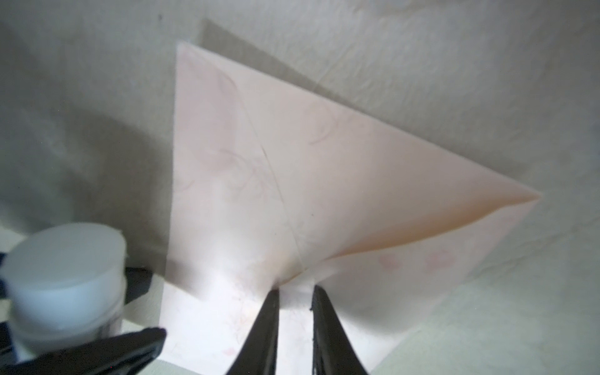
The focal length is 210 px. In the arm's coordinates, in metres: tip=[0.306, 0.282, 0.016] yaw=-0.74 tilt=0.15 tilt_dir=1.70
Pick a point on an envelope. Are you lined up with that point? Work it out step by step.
Envelope: at (313, 197)
Going straight down, the gripper lands at: (294, 305)
Offset right in the picture ~ 0.008 m
Offset up in the picture ~ 0.051 m
Picture right, in the arm's axes = (cos(yaw), sin(yaw)) = (cos(-0.74), sin(-0.74)) = (0.738, -0.674)
Picture up, in the arm's axes = (-sin(yaw), cos(yaw)) = (0.674, 0.738)
Move = offset right * picture right + offset up * picture up = 0.008 * (0.738, -0.674) + 0.051 * (0.674, 0.738) = (0.040, 0.032) m
New position = tip + move = (0.306, 0.282) + (0.040, 0.032) = (0.346, 0.314) m
Length of the move = sqrt(0.040**2 + 0.032**2) = 0.051 m
Lined up (within 0.02 m)? 0.051 >= 0.02, so no
